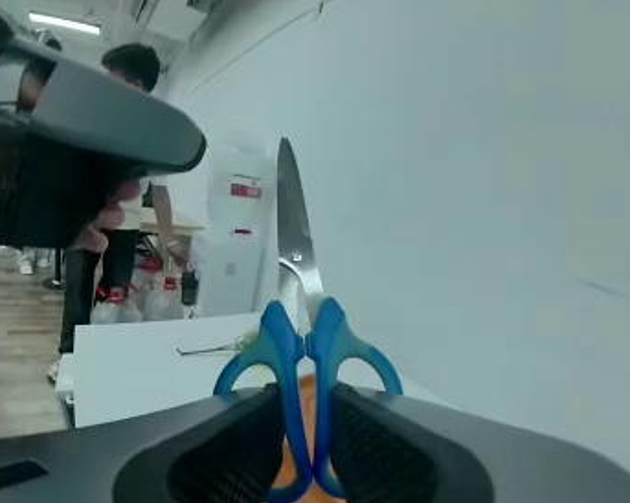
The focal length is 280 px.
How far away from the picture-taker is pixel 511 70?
58.2cm

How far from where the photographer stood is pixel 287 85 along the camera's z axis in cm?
133.8

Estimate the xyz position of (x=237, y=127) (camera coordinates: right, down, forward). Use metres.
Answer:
(-0.515, -0.835, 1.730)

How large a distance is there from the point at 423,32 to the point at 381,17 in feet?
0.824

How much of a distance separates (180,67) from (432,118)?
161.84 inches

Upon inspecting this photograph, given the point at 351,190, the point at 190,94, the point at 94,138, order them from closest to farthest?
1. the point at 94,138
2. the point at 351,190
3. the point at 190,94

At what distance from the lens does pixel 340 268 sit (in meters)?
1.007

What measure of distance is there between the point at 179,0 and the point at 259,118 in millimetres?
2039

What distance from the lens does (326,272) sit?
106.3 centimetres

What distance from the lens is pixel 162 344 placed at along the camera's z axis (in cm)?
50.1

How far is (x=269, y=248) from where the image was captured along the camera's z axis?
4.546 ft

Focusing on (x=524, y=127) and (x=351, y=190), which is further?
(x=351, y=190)

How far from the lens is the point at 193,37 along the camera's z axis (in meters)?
3.033

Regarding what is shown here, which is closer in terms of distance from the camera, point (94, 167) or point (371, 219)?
point (94, 167)

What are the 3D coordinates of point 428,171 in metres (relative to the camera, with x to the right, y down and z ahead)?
(0.337, -0.235, 0.773)

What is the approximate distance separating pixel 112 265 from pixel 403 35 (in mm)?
1631

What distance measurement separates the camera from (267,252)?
139.9 centimetres

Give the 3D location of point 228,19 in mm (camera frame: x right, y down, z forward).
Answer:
(-813, -2236, 2128)

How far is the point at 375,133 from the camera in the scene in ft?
3.017

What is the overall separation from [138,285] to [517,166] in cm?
178.7

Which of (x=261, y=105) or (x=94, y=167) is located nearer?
(x=94, y=167)

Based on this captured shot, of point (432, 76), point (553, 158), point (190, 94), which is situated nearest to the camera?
point (553, 158)

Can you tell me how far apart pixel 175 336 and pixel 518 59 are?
3.606 ft
